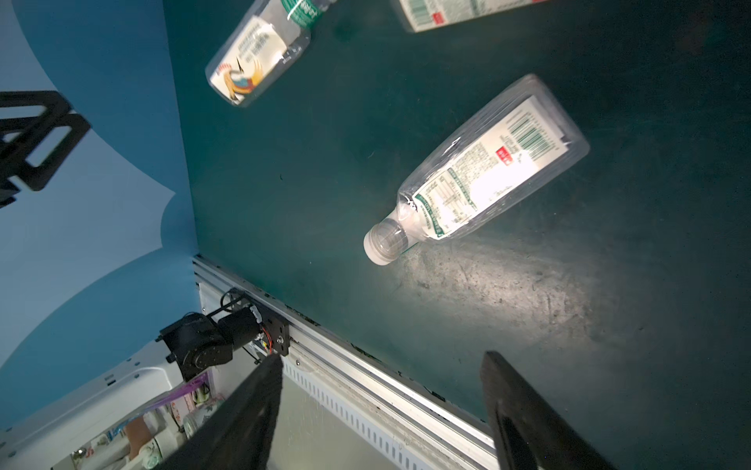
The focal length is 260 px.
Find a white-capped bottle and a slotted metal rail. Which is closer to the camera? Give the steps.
White-capped bottle: pixel (479, 170), depth ≈ 18.4 cm
Slotted metal rail: pixel (365, 390), depth ≈ 38.6 cm
Compare the depths: 18.4 < 38.6
Closer to the camera: white-capped bottle
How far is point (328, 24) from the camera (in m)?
0.305
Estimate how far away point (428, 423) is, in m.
0.323
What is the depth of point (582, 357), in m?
0.215
